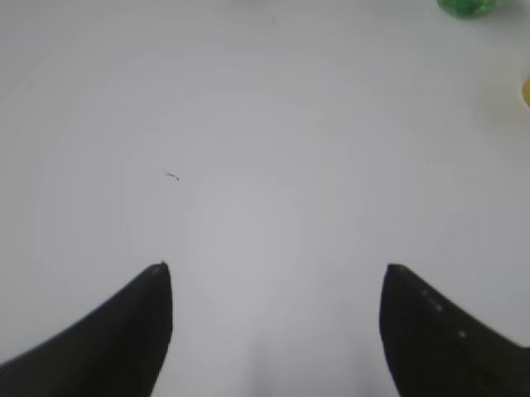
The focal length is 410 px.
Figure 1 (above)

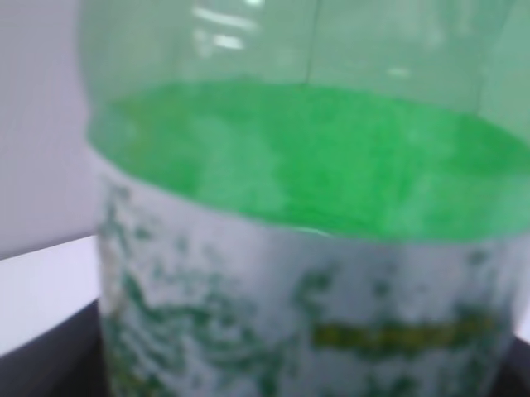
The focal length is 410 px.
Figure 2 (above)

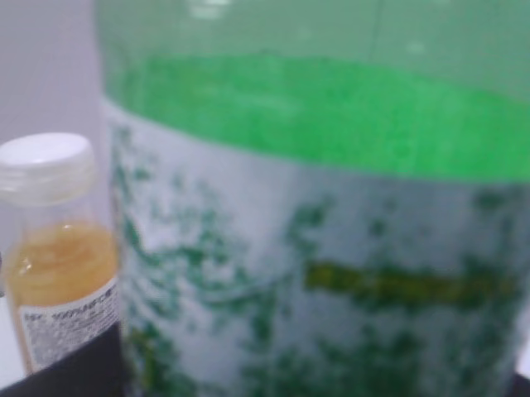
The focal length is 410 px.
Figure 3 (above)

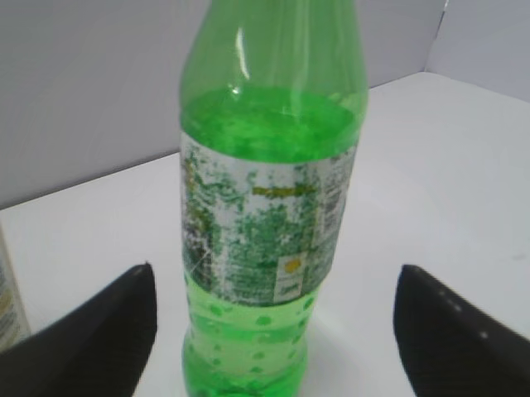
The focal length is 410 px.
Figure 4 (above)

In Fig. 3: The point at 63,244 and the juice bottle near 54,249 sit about 4mm from each other.
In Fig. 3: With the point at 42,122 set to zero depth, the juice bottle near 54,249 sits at -153mm.
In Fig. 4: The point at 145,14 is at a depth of 353mm.
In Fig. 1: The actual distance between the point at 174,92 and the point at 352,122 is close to 175mm.
